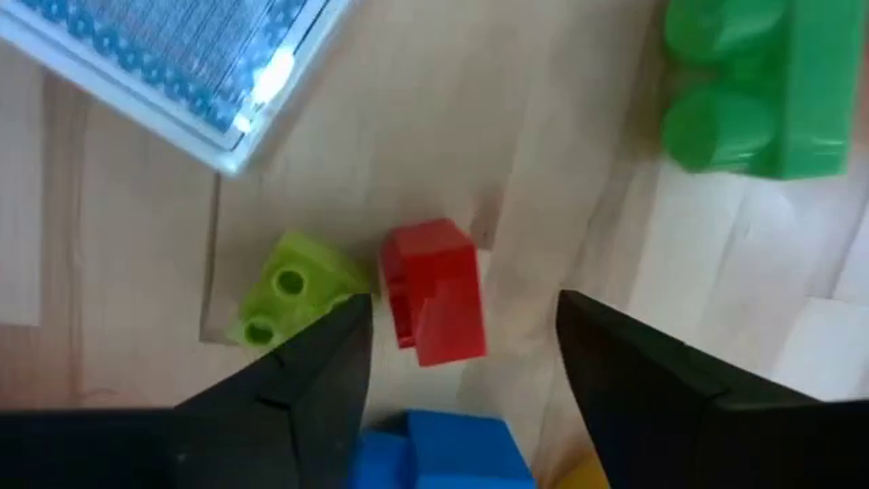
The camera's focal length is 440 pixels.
1. Pulling the green block at pixel (758, 120) to centre it in the picture: is the leading edge its left or right side?
Left.
2. After turning this image a quarter turn counterclockwise, is the green block at pixel (758, 120) below or above the red block at pixel (429, 251)?
Above.
